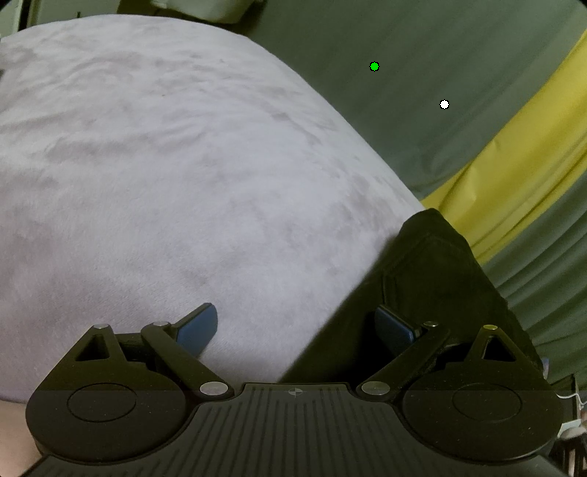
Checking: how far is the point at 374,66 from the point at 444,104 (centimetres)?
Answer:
34.0 centimetres
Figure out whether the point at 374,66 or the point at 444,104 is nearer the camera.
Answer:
The point at 444,104
